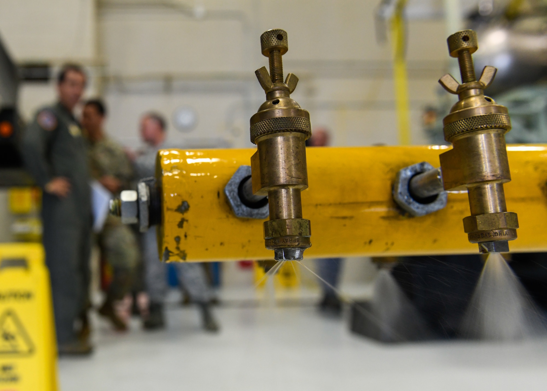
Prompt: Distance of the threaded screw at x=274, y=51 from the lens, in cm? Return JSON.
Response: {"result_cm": 31.0}

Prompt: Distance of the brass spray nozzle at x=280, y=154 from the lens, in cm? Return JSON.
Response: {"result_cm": 29.3}

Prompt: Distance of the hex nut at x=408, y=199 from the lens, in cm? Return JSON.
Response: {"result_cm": 37.1}

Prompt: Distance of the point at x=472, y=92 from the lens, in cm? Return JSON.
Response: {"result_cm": 31.4}

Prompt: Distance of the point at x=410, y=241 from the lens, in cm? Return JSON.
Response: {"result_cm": 38.0}

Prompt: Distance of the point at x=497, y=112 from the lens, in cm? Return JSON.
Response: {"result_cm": 30.2}

